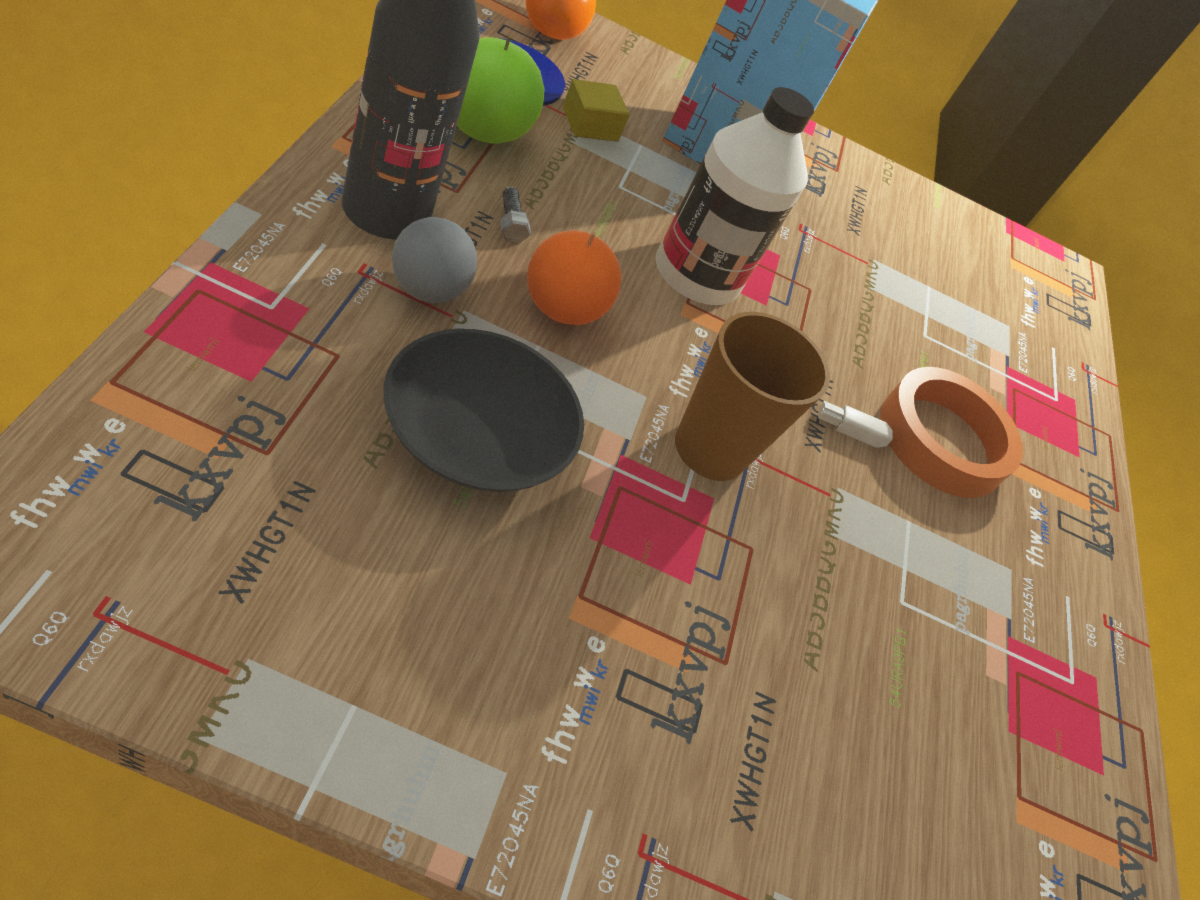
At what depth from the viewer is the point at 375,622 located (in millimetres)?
487

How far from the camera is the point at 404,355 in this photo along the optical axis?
1.843ft

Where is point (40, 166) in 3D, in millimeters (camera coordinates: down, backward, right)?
(-427, -1496, -842)

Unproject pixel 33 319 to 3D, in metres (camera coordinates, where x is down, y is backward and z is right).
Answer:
(-0.175, -1.330, -0.758)

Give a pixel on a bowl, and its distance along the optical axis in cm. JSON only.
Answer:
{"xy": [483, 410], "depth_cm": 58.7}

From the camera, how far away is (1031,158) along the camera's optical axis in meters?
2.036

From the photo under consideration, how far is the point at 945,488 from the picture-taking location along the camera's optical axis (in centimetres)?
68.5

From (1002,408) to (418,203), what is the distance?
0.441 metres

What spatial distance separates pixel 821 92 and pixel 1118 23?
4.645ft

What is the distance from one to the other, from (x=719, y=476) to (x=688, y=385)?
78mm

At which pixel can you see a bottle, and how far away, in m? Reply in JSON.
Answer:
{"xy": [737, 201], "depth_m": 0.657}

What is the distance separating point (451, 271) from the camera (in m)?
0.598

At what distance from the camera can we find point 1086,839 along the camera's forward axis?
552 mm

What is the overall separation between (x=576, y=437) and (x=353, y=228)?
0.217 metres

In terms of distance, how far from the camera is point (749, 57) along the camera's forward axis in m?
0.762

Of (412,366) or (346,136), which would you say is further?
(346,136)

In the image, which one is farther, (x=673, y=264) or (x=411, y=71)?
(x=673, y=264)

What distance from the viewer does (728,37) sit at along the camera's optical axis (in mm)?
758

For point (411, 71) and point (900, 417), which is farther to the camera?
point (900, 417)
